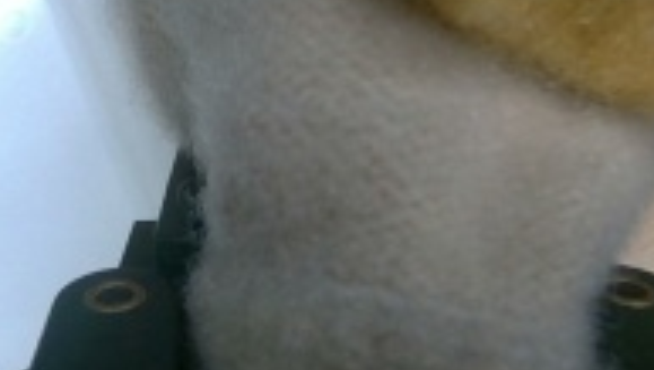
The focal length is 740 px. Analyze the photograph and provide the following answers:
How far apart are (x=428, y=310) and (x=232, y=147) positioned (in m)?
0.02

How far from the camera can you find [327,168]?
66 mm

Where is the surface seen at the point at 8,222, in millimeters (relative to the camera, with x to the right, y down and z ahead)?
(-112, 13, 251)

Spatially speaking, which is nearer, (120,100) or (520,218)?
(520,218)

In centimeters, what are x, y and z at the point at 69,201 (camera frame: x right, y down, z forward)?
(-9.2, 0.6, 25.7)

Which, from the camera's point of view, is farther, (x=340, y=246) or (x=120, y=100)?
(x=120, y=100)

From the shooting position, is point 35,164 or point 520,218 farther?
point 35,164

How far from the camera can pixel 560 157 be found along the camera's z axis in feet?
0.22

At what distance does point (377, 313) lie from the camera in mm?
64

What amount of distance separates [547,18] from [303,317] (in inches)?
1.32

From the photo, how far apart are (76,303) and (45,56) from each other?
20.7 cm

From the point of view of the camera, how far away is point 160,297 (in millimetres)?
79

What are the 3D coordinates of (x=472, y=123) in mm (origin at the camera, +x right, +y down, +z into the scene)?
(12, -5, 65)

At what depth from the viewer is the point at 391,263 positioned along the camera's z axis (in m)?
0.06

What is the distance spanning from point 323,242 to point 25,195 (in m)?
0.21

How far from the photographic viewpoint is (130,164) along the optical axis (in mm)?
264

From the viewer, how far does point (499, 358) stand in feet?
0.21

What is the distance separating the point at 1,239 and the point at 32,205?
16 millimetres

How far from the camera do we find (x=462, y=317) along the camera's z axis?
64mm

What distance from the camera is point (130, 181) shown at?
26.3cm
